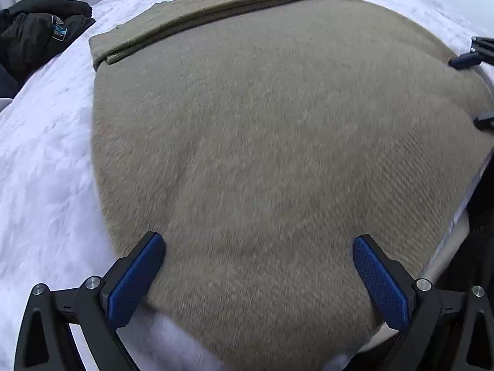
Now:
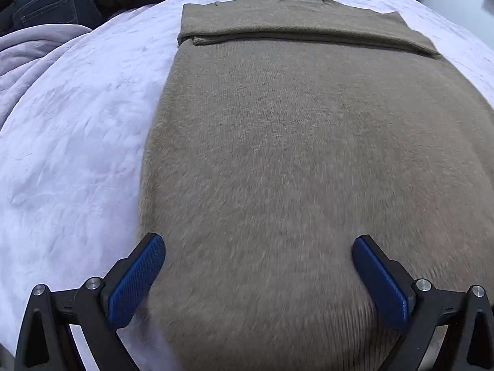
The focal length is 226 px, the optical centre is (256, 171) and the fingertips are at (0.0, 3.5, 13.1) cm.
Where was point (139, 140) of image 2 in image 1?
[88, 157]
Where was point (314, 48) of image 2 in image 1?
[215, 25]
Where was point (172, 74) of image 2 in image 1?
[96, 93]
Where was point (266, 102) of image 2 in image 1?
[187, 76]
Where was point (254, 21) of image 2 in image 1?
[155, 24]
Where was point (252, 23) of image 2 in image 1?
[154, 25]
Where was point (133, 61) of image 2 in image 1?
[60, 102]
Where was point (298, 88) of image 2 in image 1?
[212, 57]
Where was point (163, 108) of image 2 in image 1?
[96, 119]
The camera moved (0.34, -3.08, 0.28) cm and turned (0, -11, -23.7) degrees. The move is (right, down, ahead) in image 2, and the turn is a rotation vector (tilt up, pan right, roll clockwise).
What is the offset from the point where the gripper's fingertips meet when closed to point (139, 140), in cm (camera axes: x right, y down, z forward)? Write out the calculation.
In image 1: (88, 157)
Lens distortion: too large to triangulate
Estimated depth ≈ 14.1 cm
Right of the camera ≈ -8.1 cm
Down from the camera ≈ -2.2 cm
From the fingertips = (right, down, depth) - fingertips = (-8.1, -2.2, 14.1) - (0.0, 3.5, 13.1) = (-8.1, -5.7, 1.0) cm
Would closing now pinch that exact spot? no
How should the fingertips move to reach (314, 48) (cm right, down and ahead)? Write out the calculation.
In image 1: (215, 25)
Lens distortion: too large to triangulate
Estimated depth ≈ 23.1 cm
Right of the camera ≈ 6.8 cm
Down from the camera ≈ -14.5 cm
From the fingertips = (right, down, depth) - fingertips = (6.8, -14.5, 23.1) - (0.0, 3.5, 13.1) = (6.8, -18.0, 10.0) cm
Would closing now pinch that exact spot? no
